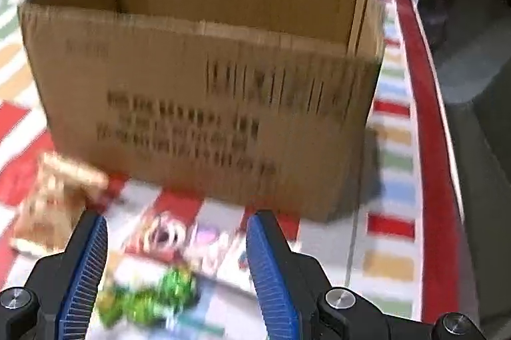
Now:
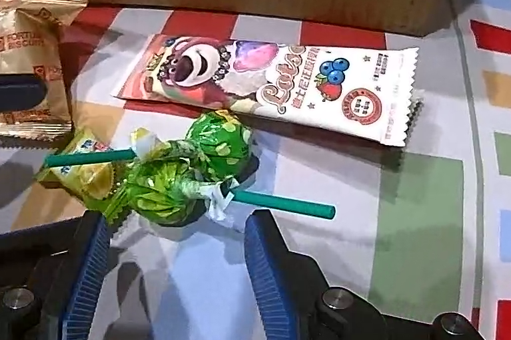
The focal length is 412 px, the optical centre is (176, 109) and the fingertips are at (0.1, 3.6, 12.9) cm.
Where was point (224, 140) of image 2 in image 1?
[181, 284]
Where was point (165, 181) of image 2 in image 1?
[144, 305]
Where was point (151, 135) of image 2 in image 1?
[139, 275]
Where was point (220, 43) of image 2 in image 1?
[188, 222]
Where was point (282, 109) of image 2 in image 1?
[215, 272]
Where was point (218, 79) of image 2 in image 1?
[182, 248]
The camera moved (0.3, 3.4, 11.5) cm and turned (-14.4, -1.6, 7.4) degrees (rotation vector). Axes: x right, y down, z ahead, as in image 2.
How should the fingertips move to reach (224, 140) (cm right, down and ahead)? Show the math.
Match in image 1: (181, 284)
Lens distortion: too large to triangulate
Estimated depth ≈ 14.0 cm
Right of the camera = (x - centre x) × depth / focal length = (224 - 176) × 14.0 / 412 = 1.6 cm
Down from the camera = (y - centre y) × depth / focal length = (140 - 109) × 14.0 / 412 = 1.1 cm
From the fingertips = (right, down, depth) - fingertips = (1.6, 1.1, 14.0) - (0.1, 3.6, 12.9) = (1.5, -2.5, 1.1) cm
Is that point where the fingertips would close? no
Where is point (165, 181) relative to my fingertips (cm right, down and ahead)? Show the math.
Match in image 1: (144, 305)
Lens distortion: too large to triangulate
Estimated depth ≈ 13.3 cm
Right of the camera = (x - centre x) × depth / focal length = (165 - 176) × 13.3 / 412 = -0.4 cm
Down from the camera = (y - centre y) × depth / focal length = (181 - 109) × 13.3 / 412 = 2.3 cm
From the fingertips = (right, down, depth) - fingertips = (-0.4, 2.3, 13.3) - (0.1, 3.6, 12.9) = (-0.5, -1.3, 0.4) cm
Is that point where the fingertips would close? maybe
